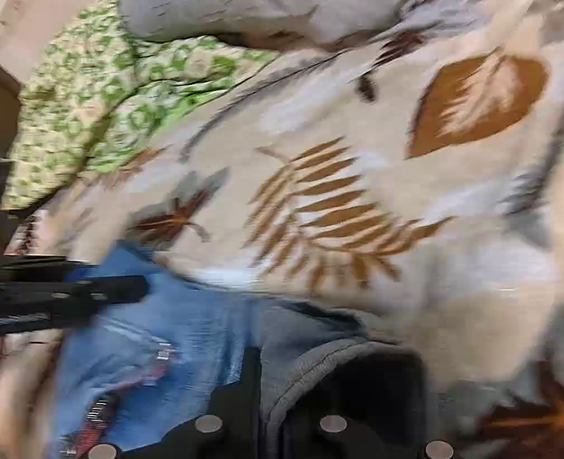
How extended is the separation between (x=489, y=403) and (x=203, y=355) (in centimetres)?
13.4

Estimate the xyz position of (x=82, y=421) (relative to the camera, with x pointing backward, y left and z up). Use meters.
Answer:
(-0.142, 0.108, -0.101)

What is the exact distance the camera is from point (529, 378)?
124 mm

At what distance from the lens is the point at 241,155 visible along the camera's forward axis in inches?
13.55

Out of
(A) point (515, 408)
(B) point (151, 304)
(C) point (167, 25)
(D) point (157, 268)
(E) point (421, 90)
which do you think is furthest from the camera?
(C) point (167, 25)

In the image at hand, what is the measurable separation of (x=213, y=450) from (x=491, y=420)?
13.0cm

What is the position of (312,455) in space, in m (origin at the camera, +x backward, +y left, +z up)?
(-0.072, -0.008, -0.055)

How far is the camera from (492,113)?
0.739 ft

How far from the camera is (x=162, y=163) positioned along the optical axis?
1.409ft

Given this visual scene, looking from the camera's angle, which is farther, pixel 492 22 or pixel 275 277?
pixel 492 22

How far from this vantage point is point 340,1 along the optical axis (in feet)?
1.038

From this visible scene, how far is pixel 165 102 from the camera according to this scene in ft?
1.593

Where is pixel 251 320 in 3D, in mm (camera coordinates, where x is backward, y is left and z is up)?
(-153, 14, -41)

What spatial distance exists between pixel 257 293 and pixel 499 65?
11.52 inches

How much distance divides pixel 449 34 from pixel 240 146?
0.261 meters

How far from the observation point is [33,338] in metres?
0.360

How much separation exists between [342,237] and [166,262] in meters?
0.168

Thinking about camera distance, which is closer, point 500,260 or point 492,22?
point 500,260

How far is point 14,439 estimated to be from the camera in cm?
28.2

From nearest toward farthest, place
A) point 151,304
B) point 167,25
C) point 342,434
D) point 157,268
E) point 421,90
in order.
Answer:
point 342,434 → point 151,304 → point 157,268 → point 421,90 → point 167,25

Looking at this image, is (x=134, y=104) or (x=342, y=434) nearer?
(x=342, y=434)

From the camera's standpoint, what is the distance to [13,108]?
0.925 m

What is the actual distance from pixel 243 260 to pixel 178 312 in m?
0.092
